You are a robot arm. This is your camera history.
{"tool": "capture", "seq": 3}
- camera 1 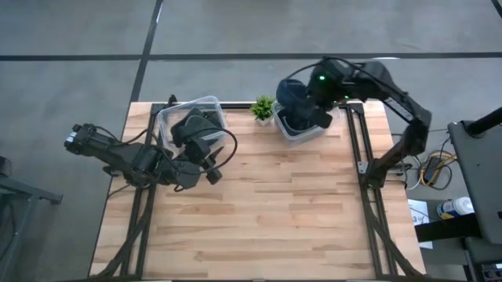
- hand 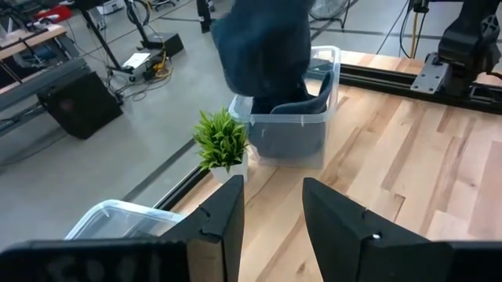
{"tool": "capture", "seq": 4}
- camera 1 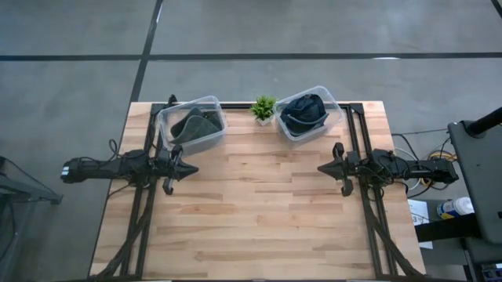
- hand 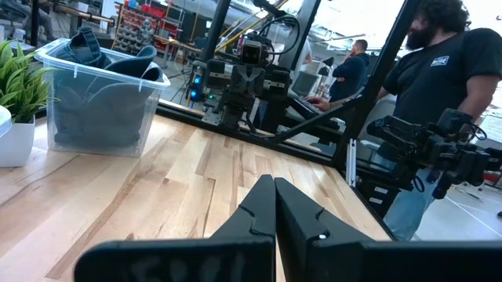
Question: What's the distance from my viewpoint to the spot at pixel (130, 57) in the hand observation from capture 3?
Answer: Roughly 333 cm from the viewpoint.

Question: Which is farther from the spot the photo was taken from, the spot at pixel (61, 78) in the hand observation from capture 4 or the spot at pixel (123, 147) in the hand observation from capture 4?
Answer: That's the spot at pixel (123, 147) in the hand observation from capture 4.

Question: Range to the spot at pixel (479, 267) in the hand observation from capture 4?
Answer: 4 cm or so.

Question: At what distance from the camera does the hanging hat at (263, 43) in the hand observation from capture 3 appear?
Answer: About 37 cm.

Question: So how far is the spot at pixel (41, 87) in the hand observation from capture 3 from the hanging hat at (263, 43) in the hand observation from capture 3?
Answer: Somewhere around 276 cm.

